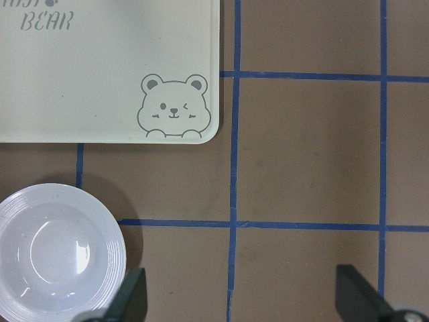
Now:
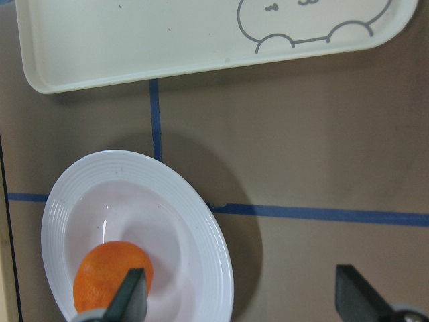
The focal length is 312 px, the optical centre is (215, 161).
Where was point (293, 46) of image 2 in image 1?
[165, 136]
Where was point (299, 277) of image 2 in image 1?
[162, 258]
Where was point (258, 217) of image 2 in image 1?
[142, 226]
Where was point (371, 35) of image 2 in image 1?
[201, 137]
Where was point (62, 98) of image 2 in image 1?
[5, 145]
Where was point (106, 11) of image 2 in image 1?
[52, 96]
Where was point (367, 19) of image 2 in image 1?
[199, 130]
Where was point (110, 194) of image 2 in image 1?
[43, 213]
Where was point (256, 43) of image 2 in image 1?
[146, 132]
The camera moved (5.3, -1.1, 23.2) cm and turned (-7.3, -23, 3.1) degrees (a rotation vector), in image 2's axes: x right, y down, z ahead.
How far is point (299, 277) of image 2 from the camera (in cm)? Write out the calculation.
Match in image 1: (162, 258)
Lens distortion: small
Without the rotation = (162, 258) rotated by (7.3, 23, -3.1) degrees = (293, 216)
Parallax in y = 216 - 277 = -61 px
Pixels from centre = 216 - 161 = 55 px
Depth = (focal length * move down - pixels from centre * move ahead) / parallax = (312 * (-1.1) - 55 * 23.2) / (-61) = (-343.2 - 1276) / (-61) = -1619.2 / (-61) = 26.5 cm
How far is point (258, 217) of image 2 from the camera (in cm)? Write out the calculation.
Match in image 1: (142, 226)
Lens distortion: small
Without the rotation = (142, 226) rotated by (7.3, 23, -3.1) degrees = (272, 185)
Parallax in y = 185 - 217 = -32 px
Pixels from centre = 185 - 161 = 24 px
Depth = (focal length * move down - pixels from centre * move ahead) / parallax = (312 * (-1.1) - 24 * 23.2) / (-32) = (-343.2 - 556.8) / (-32) = -900 / (-32) = 28.1 cm
